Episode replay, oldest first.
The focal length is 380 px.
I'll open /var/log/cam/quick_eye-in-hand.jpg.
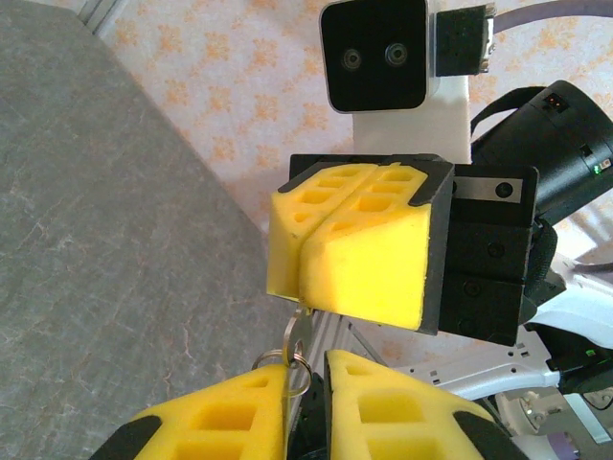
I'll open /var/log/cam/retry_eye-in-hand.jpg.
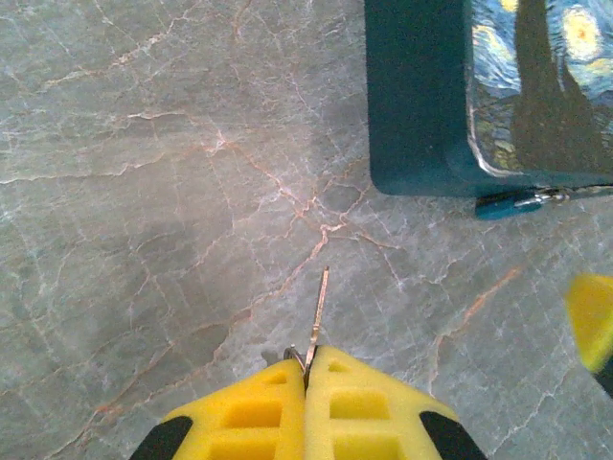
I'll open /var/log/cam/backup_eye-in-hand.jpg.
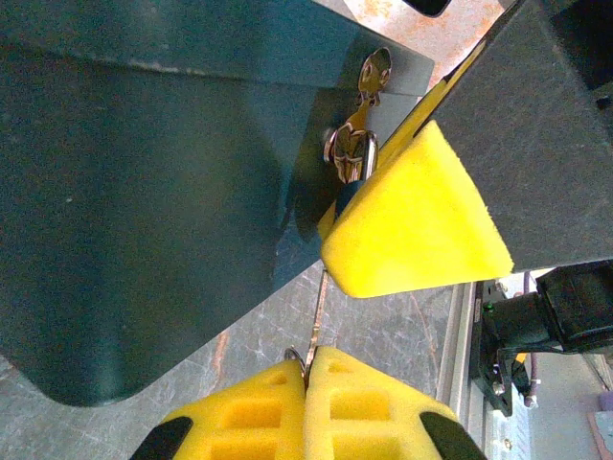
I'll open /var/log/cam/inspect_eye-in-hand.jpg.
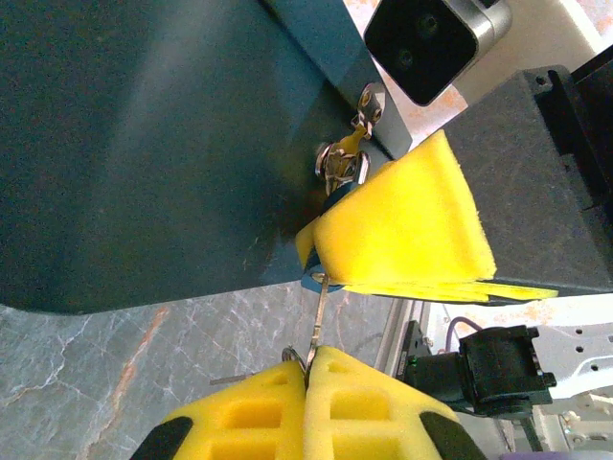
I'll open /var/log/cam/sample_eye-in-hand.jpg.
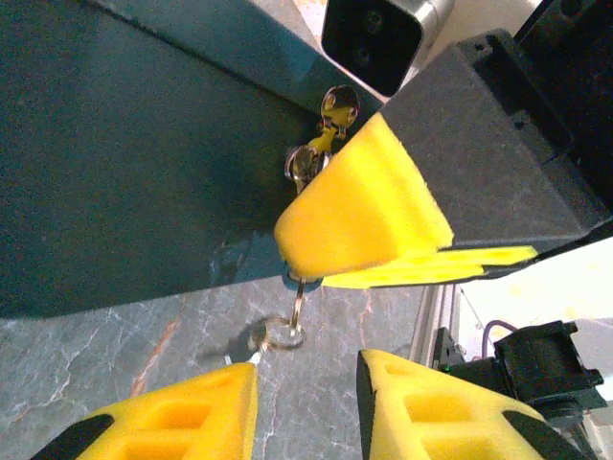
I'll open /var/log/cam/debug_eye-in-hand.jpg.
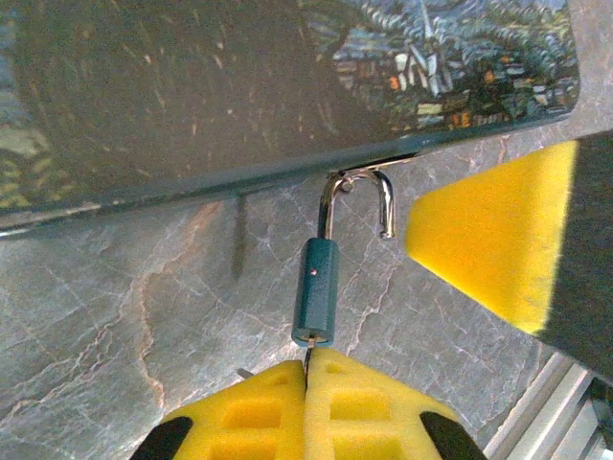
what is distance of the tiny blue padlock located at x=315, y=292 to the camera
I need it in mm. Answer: Depth: 92 mm.
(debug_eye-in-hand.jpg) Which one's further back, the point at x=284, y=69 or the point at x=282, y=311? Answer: The point at x=282, y=311 lies farther out.
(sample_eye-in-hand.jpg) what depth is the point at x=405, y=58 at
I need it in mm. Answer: Maybe 147 mm.
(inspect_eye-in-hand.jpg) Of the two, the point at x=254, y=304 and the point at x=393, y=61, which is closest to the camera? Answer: It looks like the point at x=393, y=61 is nearer.
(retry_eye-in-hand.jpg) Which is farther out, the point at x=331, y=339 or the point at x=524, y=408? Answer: Farther: the point at x=524, y=408
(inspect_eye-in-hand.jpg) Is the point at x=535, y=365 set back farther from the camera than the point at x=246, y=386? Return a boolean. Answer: True
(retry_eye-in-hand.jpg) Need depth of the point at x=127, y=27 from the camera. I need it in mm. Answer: It's about 164 mm away.
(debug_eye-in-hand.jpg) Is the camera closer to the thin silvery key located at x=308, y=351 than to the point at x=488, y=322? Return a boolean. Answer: True
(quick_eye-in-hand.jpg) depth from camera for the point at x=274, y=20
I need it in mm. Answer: I'd estimate 650 mm.
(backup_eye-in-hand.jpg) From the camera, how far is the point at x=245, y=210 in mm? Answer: Approximately 74 mm.
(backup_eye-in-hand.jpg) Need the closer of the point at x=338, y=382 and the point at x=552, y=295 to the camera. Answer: It looks like the point at x=338, y=382 is nearer.
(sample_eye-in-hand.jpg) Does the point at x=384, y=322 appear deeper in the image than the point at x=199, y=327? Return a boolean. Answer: True
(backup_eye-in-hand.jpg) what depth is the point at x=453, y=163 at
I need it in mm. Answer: Maybe 73 mm.
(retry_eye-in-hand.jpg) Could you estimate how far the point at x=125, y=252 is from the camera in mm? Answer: Approximately 160 mm.
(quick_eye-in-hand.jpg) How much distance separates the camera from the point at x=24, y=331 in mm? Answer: Approximately 342 mm.
